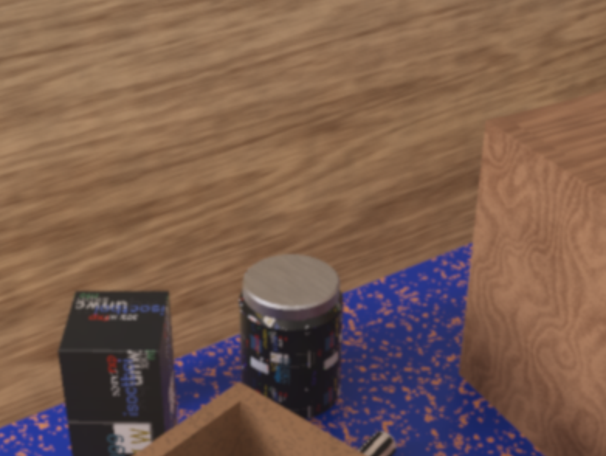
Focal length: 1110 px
The jar located at (x=292, y=332) appears at a camera distance of 90 centimeters.
With pixel (x=600, y=141) set to zero depth, pixel (x=146, y=134) sits at 38 centimeters.
The photo places pixel (x=414, y=14) at a depth of 140 centimeters.
From where the picture was taken, pixel (x=568, y=455) is about 90 centimeters away.
Relative to the camera, pixel (x=510, y=340) is deeper than pixel (x=247, y=436) by 20 centimeters.
Relative to the camera, pixel (x=250, y=293) sits at a depth of 91 centimeters.
A string stretched from pixel (x=146, y=134) to the jar located at (x=292, y=332) would measure 42 centimeters.
